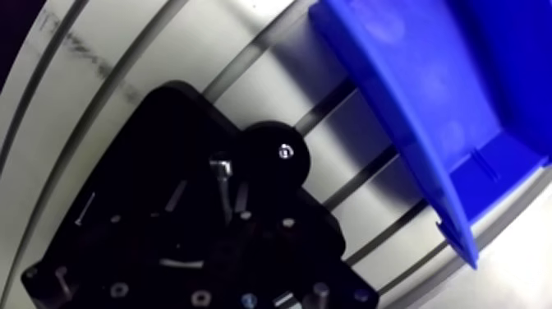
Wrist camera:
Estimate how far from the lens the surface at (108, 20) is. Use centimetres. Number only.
14.8
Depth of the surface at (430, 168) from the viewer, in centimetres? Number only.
11.2
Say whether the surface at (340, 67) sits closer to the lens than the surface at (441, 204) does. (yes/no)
No.
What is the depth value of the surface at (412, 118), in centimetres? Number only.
9.8
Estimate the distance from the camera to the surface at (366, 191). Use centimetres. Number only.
19.5
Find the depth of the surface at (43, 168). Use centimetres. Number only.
18.2
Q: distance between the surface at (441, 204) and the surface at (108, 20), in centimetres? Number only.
20.4
